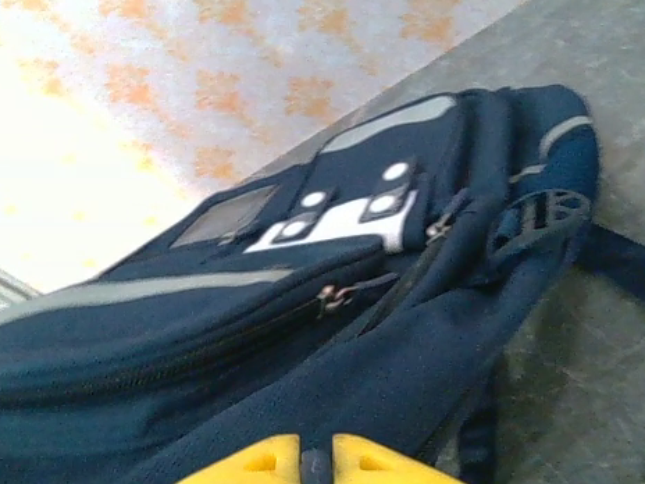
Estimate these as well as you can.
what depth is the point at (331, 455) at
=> roughly 8.1cm
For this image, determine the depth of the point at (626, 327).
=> roughly 25.2cm
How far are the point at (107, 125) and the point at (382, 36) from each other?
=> roughly 31.9cm
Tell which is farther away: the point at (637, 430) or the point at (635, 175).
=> the point at (635, 175)
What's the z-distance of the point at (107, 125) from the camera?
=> roughly 61.3cm
